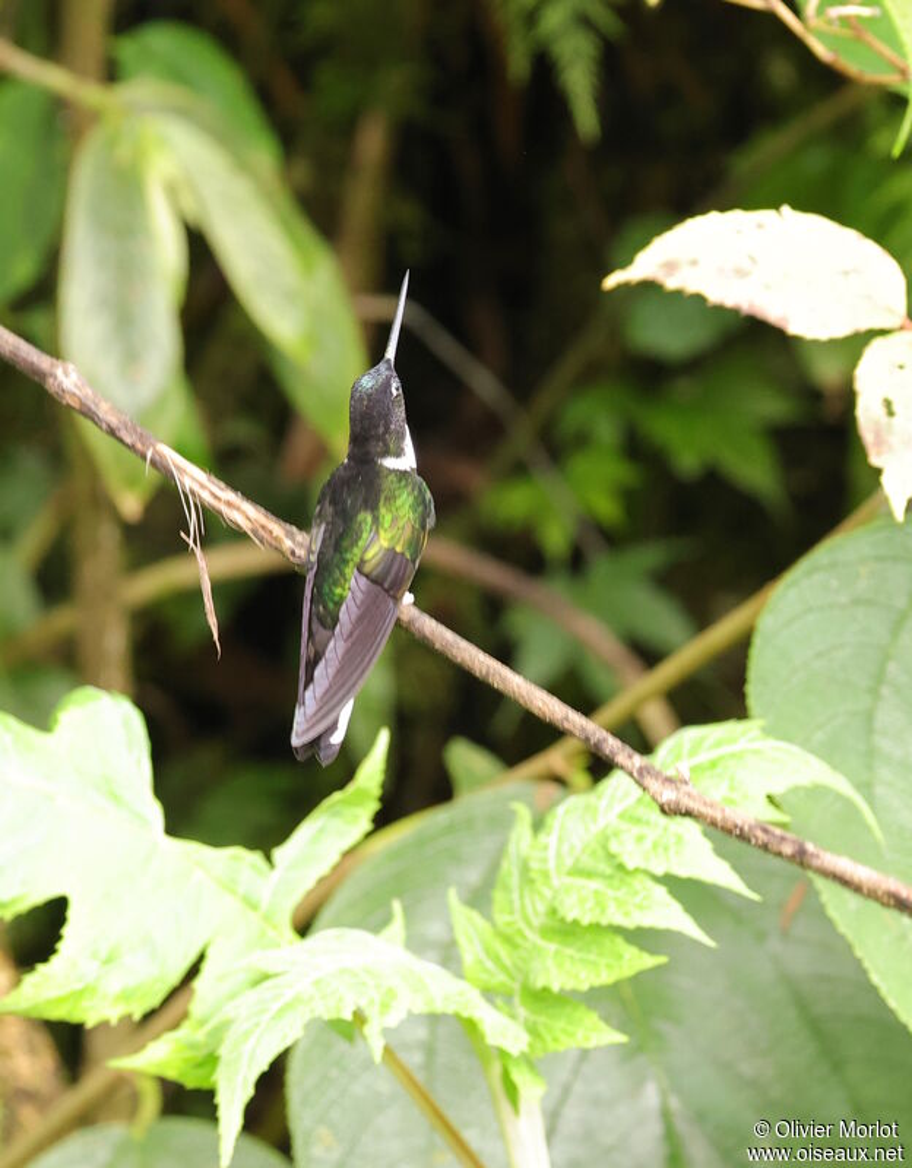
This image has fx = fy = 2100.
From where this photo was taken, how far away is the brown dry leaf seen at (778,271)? Somewhere near 0.405 metres.
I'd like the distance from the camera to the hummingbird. I'd say 0.439 metres.
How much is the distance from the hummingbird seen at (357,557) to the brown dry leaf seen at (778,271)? Best guess: 0.105 metres.
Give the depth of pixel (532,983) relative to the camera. 0.429 metres.
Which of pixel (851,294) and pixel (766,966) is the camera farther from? Farther: pixel (766,966)
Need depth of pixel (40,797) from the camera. Estimated at 0.445 metres.
